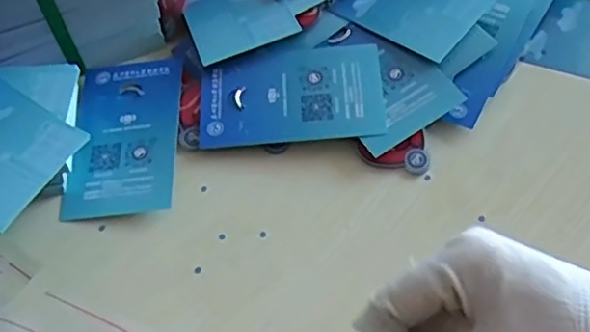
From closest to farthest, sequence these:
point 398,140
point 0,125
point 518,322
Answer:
1. point 518,322
2. point 0,125
3. point 398,140

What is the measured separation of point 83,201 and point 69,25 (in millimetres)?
136

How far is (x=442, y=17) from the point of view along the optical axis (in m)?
0.488

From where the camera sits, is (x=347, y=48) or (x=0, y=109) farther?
(x=347, y=48)

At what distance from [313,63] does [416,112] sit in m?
0.089

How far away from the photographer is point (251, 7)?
19.94 inches

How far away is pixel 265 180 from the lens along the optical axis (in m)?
0.441

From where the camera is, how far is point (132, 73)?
49.6 cm

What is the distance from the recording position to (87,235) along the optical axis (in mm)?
424

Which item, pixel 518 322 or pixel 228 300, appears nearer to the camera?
pixel 518 322

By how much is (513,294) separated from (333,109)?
0.755 feet

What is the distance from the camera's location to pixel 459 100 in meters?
0.458

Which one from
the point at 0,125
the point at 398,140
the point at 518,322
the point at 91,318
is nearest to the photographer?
the point at 518,322

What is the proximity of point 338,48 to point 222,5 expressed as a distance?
0.105m

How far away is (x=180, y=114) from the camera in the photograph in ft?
1.545

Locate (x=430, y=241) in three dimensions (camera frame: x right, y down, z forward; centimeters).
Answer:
(8.8, 4.9, 40.6)

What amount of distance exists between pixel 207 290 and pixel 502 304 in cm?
20.0

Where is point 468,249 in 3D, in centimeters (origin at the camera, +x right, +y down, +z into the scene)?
(7.4, 3.6, 26.8)

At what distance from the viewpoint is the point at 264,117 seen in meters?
0.461

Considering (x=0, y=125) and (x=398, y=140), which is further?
(x=398, y=140)

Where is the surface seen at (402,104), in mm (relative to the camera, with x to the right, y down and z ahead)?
(78, -44, 454)

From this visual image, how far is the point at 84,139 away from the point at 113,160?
0.055 metres

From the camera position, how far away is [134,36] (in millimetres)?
508
